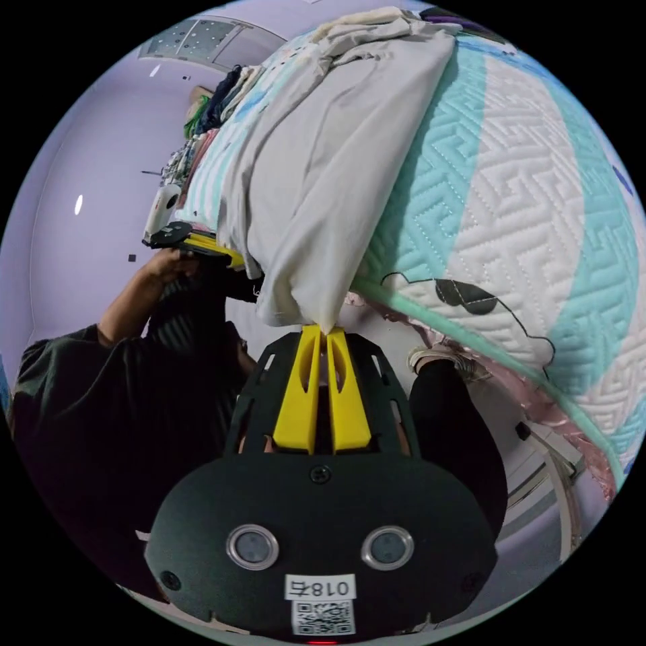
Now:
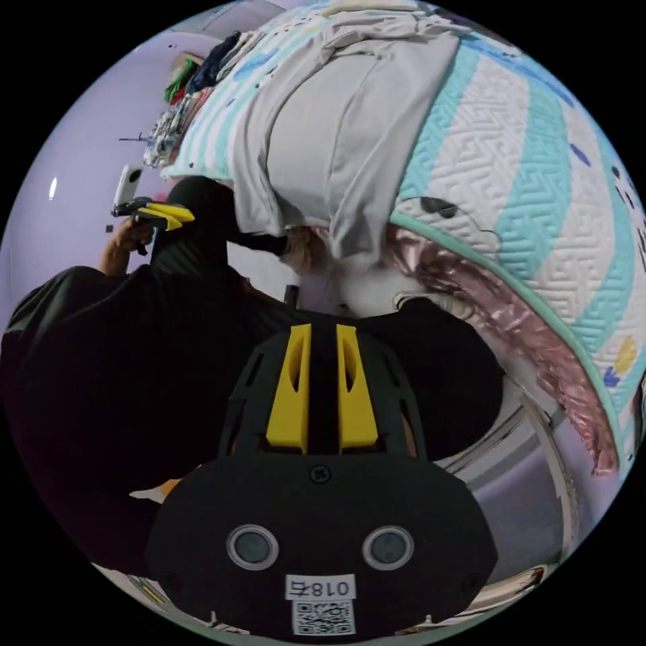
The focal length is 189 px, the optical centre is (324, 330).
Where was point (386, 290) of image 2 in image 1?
[402, 347]
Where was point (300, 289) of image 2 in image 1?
hidden
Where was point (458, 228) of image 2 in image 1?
[495, 329]
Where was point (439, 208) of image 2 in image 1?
[468, 298]
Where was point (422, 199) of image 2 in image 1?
[439, 283]
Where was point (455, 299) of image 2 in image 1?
[477, 359]
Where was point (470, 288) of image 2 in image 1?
[497, 374]
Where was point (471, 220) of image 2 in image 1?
[516, 319]
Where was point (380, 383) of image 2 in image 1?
on the gripper
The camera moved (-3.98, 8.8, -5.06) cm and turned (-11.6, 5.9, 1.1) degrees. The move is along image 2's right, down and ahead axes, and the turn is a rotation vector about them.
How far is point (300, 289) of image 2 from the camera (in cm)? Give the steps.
Same point in image 1: hidden, so can't triangulate
Estimated depth ≈ 100.1 cm
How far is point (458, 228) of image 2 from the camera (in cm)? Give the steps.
Same point in image 1: (495, 329)
Lens distortion: too large to triangulate
Estimated depth ≈ 15.9 cm
